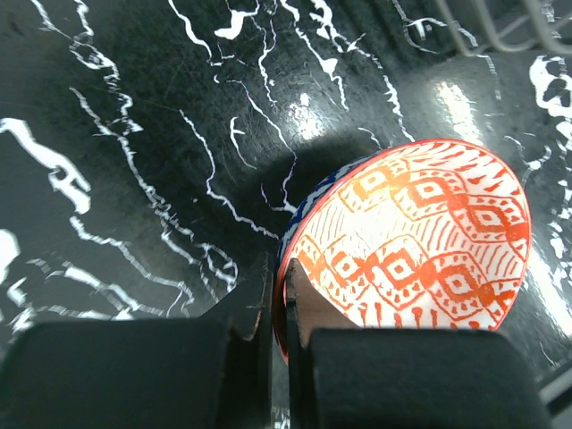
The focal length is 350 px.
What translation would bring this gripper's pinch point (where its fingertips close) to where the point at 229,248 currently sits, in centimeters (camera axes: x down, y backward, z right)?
(-0.3, -4.0, -3.0)

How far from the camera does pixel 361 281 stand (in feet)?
0.55

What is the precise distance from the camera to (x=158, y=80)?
0.16m

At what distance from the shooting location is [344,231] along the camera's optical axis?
16.2 centimetres

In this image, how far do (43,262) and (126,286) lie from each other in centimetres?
4.1

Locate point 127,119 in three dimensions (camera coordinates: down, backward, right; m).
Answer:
(-0.047, -0.165, -0.076)

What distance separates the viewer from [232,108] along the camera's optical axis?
17.2 cm

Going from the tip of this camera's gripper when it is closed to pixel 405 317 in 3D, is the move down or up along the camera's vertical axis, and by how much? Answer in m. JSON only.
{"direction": "down", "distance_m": 0.029}

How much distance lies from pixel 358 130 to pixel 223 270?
0.10 metres

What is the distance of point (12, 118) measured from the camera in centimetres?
15.7

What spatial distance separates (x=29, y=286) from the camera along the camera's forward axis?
0.17 metres

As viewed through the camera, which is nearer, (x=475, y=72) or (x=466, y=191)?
(x=466, y=191)

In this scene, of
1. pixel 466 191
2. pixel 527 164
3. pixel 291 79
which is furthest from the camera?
pixel 527 164

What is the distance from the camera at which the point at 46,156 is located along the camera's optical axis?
16.3cm

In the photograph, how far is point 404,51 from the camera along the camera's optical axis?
0.590 ft

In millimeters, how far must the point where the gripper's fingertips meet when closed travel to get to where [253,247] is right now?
45

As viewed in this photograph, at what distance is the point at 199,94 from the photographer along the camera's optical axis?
0.17 meters

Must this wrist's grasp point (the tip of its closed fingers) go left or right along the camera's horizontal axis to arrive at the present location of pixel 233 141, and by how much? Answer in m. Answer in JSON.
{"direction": "left", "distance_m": 0.025}

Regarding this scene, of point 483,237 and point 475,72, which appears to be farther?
point 475,72

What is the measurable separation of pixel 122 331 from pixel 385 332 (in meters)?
0.03

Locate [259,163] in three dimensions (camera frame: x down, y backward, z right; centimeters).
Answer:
(-2.8, -18.1, -1.4)

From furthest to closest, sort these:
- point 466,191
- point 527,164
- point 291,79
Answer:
point 527,164, point 291,79, point 466,191

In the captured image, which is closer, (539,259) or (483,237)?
(483,237)

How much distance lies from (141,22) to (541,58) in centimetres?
21.2

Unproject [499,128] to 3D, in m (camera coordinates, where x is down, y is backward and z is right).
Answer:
(-0.052, -0.199, 0.122)

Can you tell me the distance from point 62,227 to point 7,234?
25 mm

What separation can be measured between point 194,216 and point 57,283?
78mm
